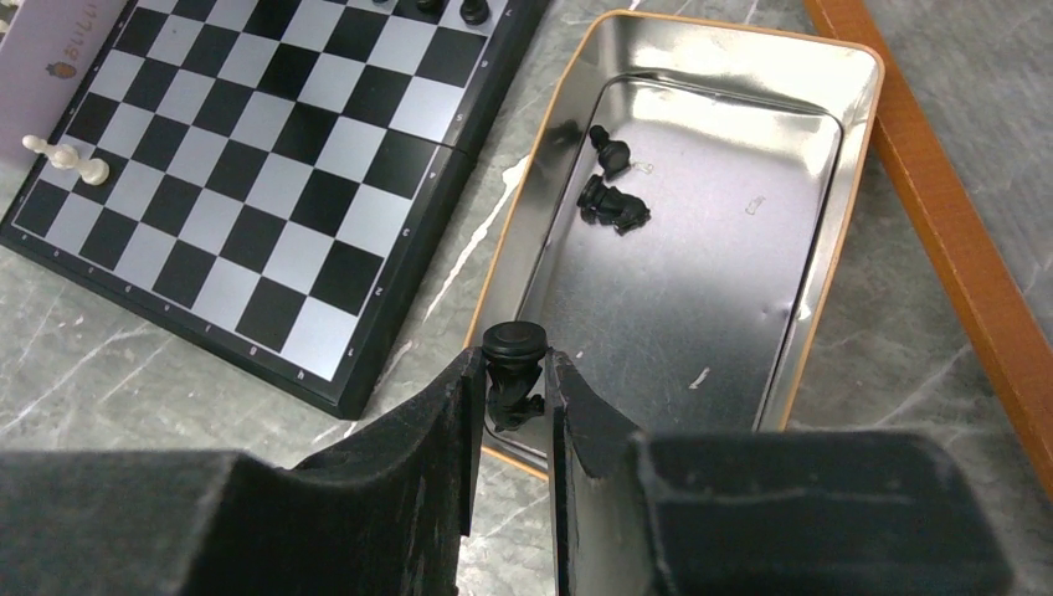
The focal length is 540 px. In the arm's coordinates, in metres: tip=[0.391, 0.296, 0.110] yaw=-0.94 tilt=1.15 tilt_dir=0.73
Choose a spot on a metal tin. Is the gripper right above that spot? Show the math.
Metal tin: pixel (678, 304)
Spot straight below the gripper: (515, 362)
Error right in the picture ≈ 0.048 m
Error up in the picture ≈ 0.038 m
Picture right, in the arm's axes = (cos(yaw), sin(yaw)) = (cos(-0.94), sin(-0.94)) = (0.590, -0.808)
Picture up, in the arm's axes = (-sin(yaw), cos(yaw)) = (0.808, 0.590)
Move = error right * picture right + error up * picture up = 0.048 * (0.590, -0.808) + 0.038 * (0.808, 0.590) = (0.059, -0.016) m
New position = tip + move = (0.391, 0.296) + (0.059, -0.016) = (0.450, 0.280) m
Length of the move = sqrt(0.059^2 + (-0.016)^2) = 0.061 m
Lined up (within 0.02 m)? 0.061 >= 0.02, so no
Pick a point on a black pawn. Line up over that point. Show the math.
Black pawn: pixel (612, 149)
Spot straight below the gripper: (515, 362)
Error right in the picture ≈ 0.022 m
Error up in the picture ≈ 0.111 m
Picture right, in the arm's axes = (cos(yaw), sin(yaw)) = (cos(-0.94), sin(-0.94)) = (0.590, -0.808)
Picture up, in the arm's axes = (-sin(yaw), cos(yaw)) = (0.808, 0.590)
Move = error right * picture right + error up * picture up = 0.022 * (0.590, -0.808) + 0.111 * (0.808, 0.590) = (0.103, 0.048) m
New position = tip + move = (0.391, 0.296) + (0.103, 0.048) = (0.494, 0.344) m
Length of the move = sqrt(0.103^2 + 0.048^2) = 0.114 m
Lined up before the move (within 0.02 m)? 0.114 >= 0.02, so no
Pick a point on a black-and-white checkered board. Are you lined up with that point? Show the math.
Black-and-white checkered board: pixel (283, 118)
Spot straight below the gripper: (515, 362)
Error right in the picture ≈ -0.159 m
Error up in the picture ≈ 0.153 m
Picture right, in the arm's axes = (cos(yaw), sin(yaw)) = (cos(-0.94), sin(-0.94)) = (0.590, -0.808)
Picture up, in the arm's axes = (-sin(yaw), cos(yaw)) = (0.808, 0.590)
Move = error right * picture right + error up * picture up = -0.159 * (0.590, -0.808) + 0.153 * (0.808, 0.590) = (0.030, 0.219) m
New position = tip + move = (0.391, 0.296) + (0.030, 0.219) = (0.421, 0.515) m
Length of the move = sqrt(0.030^2 + 0.219^2) = 0.221 m
Lined up (within 0.02 m)? 0.221 >= 0.02, so no
